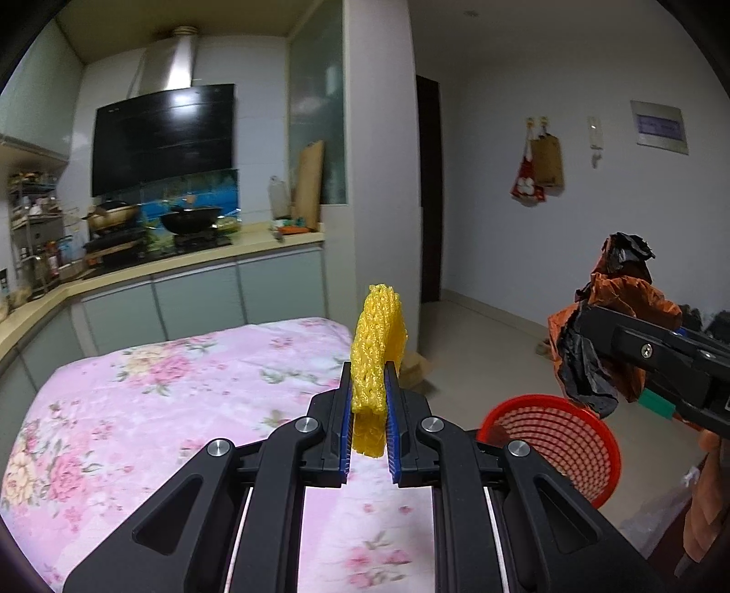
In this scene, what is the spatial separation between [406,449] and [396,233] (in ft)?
3.40

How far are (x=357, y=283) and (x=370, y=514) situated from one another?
88.6 centimetres

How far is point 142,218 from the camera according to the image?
3.744 feet

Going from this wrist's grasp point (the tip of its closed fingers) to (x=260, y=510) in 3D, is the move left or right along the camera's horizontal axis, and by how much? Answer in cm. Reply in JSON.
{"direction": "left", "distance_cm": 2.2}

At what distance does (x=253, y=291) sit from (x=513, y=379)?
140.1cm

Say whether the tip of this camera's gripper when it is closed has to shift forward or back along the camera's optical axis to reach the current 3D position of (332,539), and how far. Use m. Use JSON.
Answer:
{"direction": "forward", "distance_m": 0.035}

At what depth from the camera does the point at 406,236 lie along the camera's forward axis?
3.557ft

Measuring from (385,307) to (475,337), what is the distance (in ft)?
6.23

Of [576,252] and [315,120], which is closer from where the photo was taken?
[315,120]

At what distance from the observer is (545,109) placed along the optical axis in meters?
1.24

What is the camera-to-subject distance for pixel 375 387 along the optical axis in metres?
0.10

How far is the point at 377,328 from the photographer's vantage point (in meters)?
0.12

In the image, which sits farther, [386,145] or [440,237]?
[440,237]

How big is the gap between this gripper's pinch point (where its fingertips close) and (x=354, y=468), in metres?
0.16

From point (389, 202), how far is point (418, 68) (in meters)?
1.81

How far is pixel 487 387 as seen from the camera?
1.34 m

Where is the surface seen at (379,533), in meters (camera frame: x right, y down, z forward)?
(0.012, 0.185, 0.169)

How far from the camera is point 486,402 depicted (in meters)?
1.23

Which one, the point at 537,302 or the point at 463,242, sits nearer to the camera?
the point at 537,302

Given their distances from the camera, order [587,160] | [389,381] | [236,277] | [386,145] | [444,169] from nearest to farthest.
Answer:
1. [389,381]
2. [386,145]
3. [236,277]
4. [587,160]
5. [444,169]

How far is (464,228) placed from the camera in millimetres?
2187

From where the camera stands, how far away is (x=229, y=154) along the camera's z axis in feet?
4.00

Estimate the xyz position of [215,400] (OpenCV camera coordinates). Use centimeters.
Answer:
(-20.0, 13.1, 32.3)

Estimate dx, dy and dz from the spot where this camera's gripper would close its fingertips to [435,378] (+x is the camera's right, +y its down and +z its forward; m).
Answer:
(0.379, 0.372, 1.316)

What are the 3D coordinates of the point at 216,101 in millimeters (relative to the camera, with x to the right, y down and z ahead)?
(-787, -1070, 1057)

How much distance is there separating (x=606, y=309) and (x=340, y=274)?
1.06 m

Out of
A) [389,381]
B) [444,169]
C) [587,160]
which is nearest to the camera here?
[389,381]
